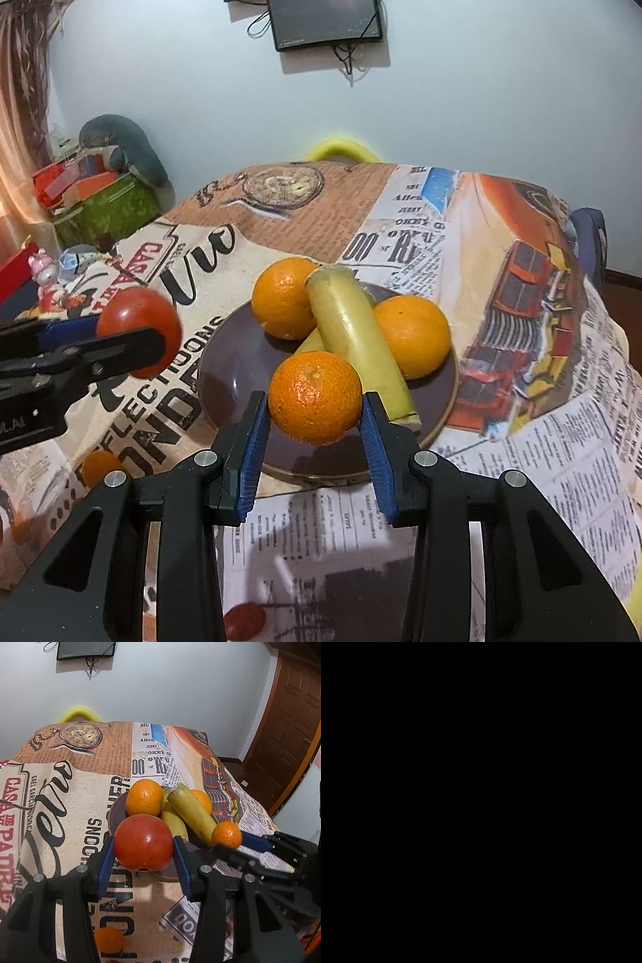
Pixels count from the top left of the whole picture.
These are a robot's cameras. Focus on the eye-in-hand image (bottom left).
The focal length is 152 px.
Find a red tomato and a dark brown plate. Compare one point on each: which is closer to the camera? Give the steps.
Red tomato: pixel (144, 842), depth ≈ 9.9 cm
Dark brown plate: pixel (117, 810), depth ≈ 24.2 cm
Compare the depths: 9.9 < 24.2
Answer: red tomato
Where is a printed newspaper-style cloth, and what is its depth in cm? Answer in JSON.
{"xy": [65, 800], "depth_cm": 24.7}
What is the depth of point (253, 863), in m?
0.101
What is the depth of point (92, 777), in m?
0.307
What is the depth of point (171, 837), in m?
0.113
